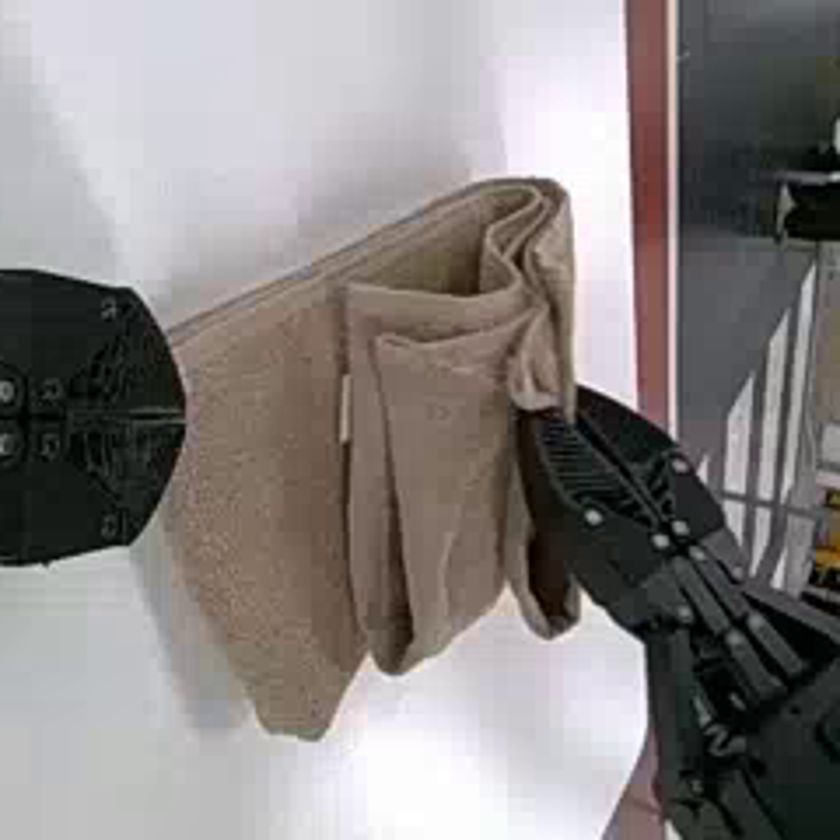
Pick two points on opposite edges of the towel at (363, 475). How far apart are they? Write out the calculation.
Physical span ≈ 15.3 cm
Opposite edges: (178, 556), (573, 385)
Apparent span = √((573 − 178)² + (556 − 385)²) = 430 px
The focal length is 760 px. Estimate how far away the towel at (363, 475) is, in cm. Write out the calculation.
Distance = focal length × physical span / apparent span = 760 × 15.3 / 430 = 27.0 cm
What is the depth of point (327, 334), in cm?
26.7
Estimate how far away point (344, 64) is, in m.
0.283
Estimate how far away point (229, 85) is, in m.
0.243
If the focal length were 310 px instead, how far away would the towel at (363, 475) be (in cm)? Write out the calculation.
Distance = focal length × physical span / apparent span = 310 × 15.3 / 430 = 11.0 cm
